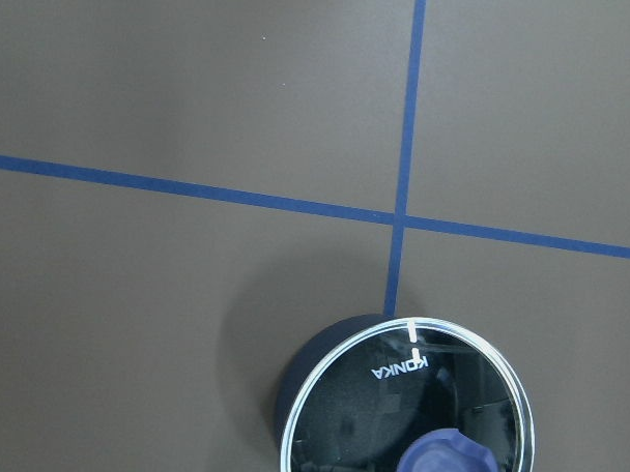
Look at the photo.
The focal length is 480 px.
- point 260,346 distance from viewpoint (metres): 0.381
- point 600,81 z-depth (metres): 0.454
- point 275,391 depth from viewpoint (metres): 0.382
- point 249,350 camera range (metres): 0.379
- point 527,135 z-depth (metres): 0.436
